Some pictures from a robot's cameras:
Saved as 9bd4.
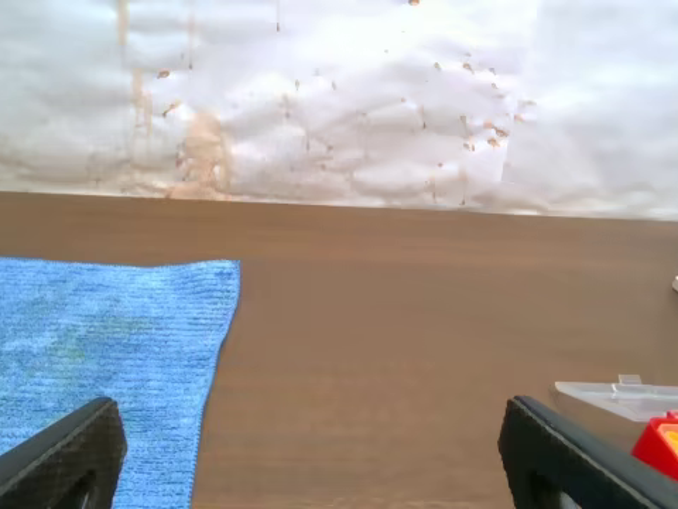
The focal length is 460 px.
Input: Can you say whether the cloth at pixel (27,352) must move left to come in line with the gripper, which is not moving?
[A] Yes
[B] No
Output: [B] No
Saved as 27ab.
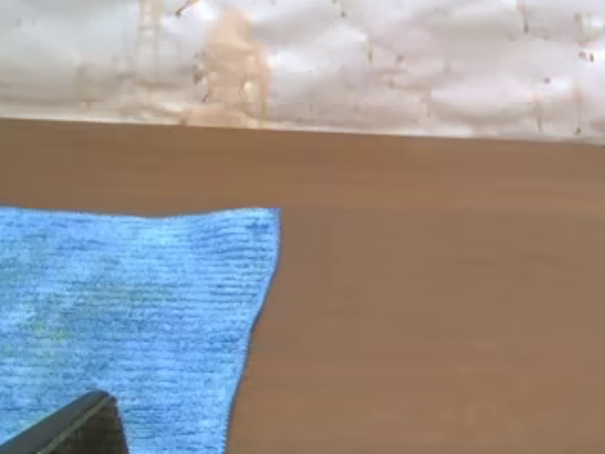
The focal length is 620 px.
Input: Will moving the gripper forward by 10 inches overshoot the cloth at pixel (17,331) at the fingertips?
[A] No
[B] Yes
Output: [B] Yes
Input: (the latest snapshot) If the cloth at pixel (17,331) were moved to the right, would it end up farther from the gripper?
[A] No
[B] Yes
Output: [A] No
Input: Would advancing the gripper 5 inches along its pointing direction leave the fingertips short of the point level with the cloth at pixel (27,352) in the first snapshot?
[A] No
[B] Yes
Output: [B] Yes
